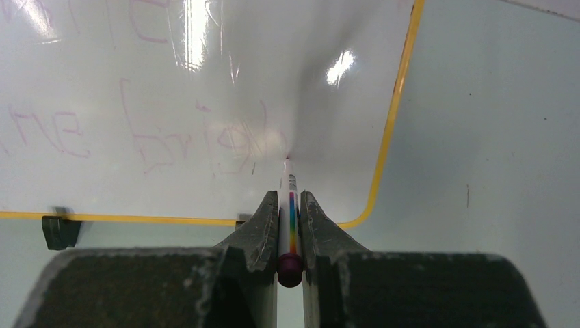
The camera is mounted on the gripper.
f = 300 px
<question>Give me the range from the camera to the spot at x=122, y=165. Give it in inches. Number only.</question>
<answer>8.9</answer>
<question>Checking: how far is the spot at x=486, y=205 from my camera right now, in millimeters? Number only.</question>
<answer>310</answer>
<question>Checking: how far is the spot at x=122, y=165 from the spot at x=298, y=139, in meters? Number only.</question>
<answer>0.138</answer>
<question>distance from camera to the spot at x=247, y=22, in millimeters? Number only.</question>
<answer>187</answer>
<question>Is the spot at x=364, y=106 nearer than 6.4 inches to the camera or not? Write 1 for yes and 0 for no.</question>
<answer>0</answer>
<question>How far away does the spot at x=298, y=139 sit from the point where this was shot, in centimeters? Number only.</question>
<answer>22.5</answer>
